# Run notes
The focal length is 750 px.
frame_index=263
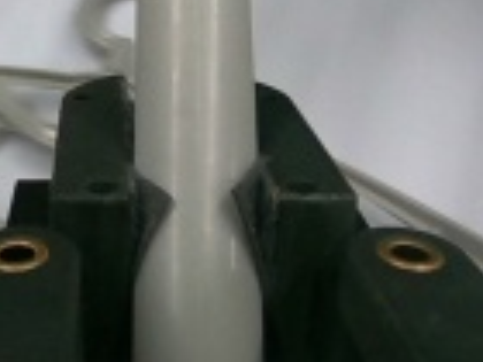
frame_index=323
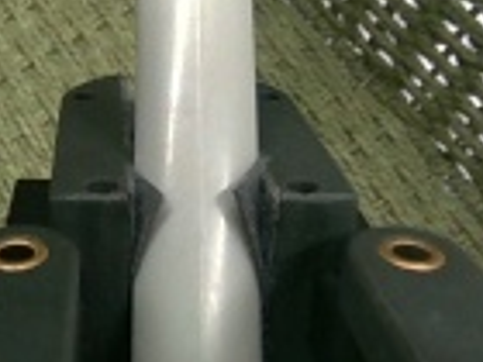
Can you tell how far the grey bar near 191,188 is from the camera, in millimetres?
Roughly 93 mm.
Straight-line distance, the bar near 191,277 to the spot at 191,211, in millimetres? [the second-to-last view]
Roughly 8 mm.
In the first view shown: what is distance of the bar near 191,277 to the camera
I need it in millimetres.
Roughly 88 mm.
